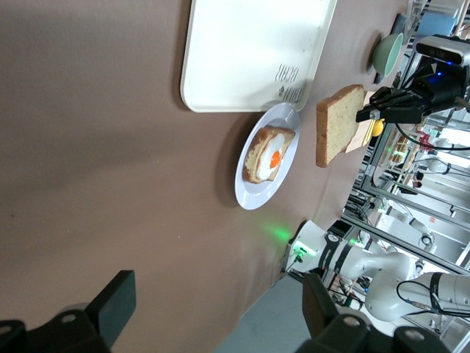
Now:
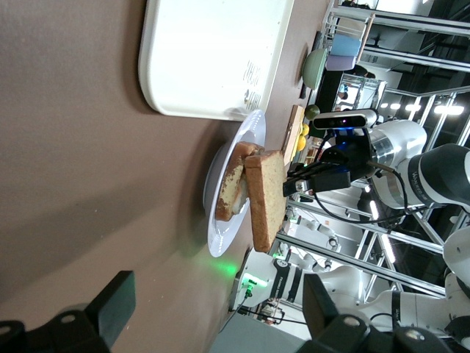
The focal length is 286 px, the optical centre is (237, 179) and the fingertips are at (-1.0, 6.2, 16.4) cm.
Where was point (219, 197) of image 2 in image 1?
[244, 164]
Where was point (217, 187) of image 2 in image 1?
[243, 158]
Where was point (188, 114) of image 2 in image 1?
[218, 110]
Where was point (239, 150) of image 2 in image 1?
[260, 133]
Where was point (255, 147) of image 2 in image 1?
[278, 131]
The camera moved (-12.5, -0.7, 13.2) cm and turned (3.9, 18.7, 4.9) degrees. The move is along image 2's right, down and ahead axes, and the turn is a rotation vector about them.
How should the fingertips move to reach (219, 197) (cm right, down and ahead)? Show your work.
Match in image 1: (244, 164)
Lens distortion: small
Corrected for the turn = (244, 164) rotated by (-3.9, -18.7, -4.9) degrees = (148, 187)
Disparity in x = 148 − 219 = -71 px
Pixels from centre = 148 − 237 = -89 px
Depth = (focal length × move right − pixels from centre × move ahead) ÷ disparity = (286 × (-12.5) − (-89) × 13.2) ÷ (-71) = (-3575 − (-1174.8)) ÷ (-71) = -2400.2 ÷ (-71) = 33.8 cm
Right of the camera = (x − centre x) × depth ÷ focal length = (219 − 237) × 33.8 ÷ 286 = -2.1 cm
Down from the camera = (y − centre y) × depth ÷ focal length = (197 − 179) × 33.8 ÷ 286 = 2.1 cm
Offset = (right, down, depth) − fingertips = (-2.1, 2.1, 33.8) − (-1.0, 6.2, 16.4) = (-1.1, -4.1, 17.4) cm
Between the fingers? no
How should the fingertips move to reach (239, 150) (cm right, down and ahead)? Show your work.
Match in image 1: (260, 133)
Lens distortion: small
Corrected for the turn = (260, 133) rotated by (-3.9, -18.7, -4.9) degrees = (162, 154)
Disparity in x = 162 − 239 = -77 px
Pixels from centre = 162 − 237 = -75 px
Depth = (focal length × move right − pixels from centre × move ahead) ÷ disparity = (286 × (-12.5) − (-75) × 13.2) ÷ (-77) = (-3575 − (-990)) ÷ (-77) = -2585 ÷ (-77) = 33.6 cm
Right of the camera = (x − centre x) × depth ÷ focal length = (239 − 237) × 33.6 ÷ 286 = 0.2 cm
Down from the camera = (y − centre y) × depth ÷ focal length = (150 − 179) × 33.6 ÷ 286 = -3.4 cm
Offset = (right, down, depth) − fingertips = (0.2, -3.4, 33.6) − (-1.0, 6.2, 16.4) = (1.2, -9.6, 17.2) cm
Between the fingers? no
